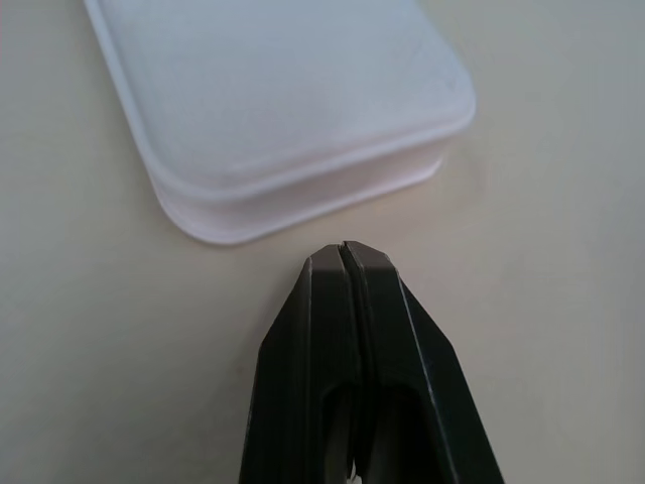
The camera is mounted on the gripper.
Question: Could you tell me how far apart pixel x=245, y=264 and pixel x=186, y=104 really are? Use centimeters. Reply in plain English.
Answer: A straight line from pixel x=245, y=264 to pixel x=186, y=104 would be 4.0 centimetres long.

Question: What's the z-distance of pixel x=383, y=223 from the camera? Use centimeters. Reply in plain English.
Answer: Pixel x=383, y=223 is at a depth of 11.0 centimetres.

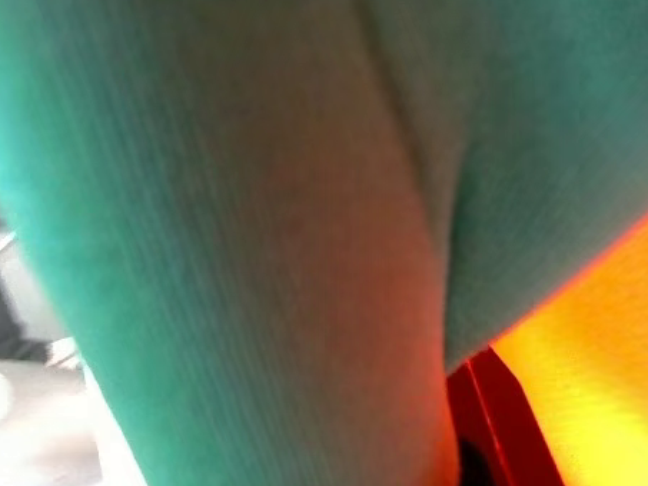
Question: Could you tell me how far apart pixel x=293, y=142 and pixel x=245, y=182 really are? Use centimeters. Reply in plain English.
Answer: A straight line from pixel x=293, y=142 to pixel x=245, y=182 would be 0.5 centimetres long.

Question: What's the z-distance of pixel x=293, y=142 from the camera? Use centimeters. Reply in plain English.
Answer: Pixel x=293, y=142 is at a depth of 4.7 centimetres.

